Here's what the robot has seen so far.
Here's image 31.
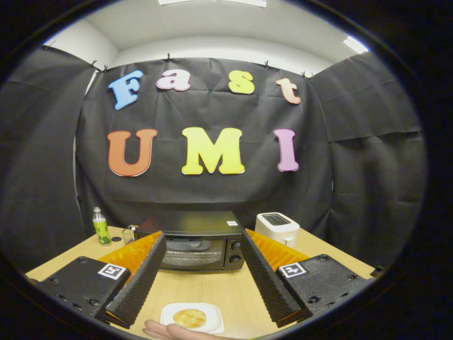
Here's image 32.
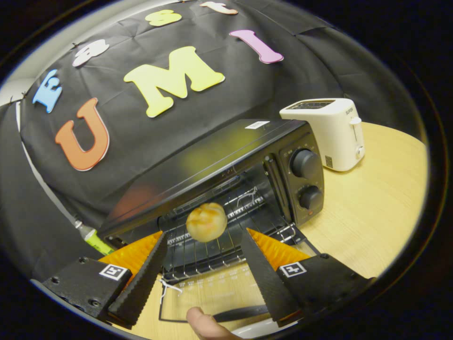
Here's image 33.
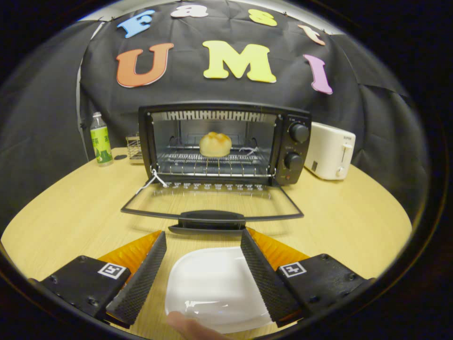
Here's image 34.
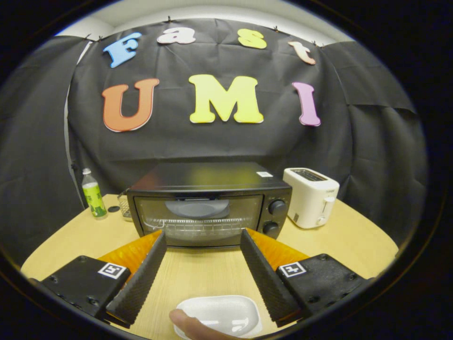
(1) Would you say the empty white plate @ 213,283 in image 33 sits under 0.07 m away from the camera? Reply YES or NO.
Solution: NO
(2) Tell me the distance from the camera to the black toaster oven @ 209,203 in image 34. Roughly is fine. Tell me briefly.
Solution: Around 0.26 m.
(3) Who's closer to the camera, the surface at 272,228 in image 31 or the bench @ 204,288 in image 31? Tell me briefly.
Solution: The nearer one is the bench @ 204,288 in image 31.
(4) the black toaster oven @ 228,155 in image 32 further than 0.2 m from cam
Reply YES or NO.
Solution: NO
